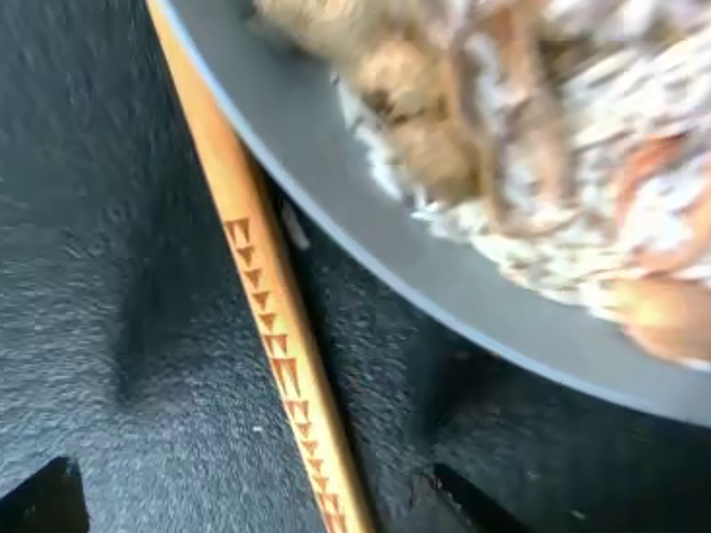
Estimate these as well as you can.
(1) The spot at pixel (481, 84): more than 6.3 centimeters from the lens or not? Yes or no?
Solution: yes
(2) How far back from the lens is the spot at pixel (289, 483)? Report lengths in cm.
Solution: 11.2 centimeters
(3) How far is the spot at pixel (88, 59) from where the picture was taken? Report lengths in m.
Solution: 0.088 meters
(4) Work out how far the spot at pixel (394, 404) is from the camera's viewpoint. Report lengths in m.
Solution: 0.108 meters
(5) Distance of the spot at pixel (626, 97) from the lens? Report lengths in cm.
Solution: 8.2 centimeters
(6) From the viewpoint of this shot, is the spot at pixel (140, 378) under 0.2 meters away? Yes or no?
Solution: yes
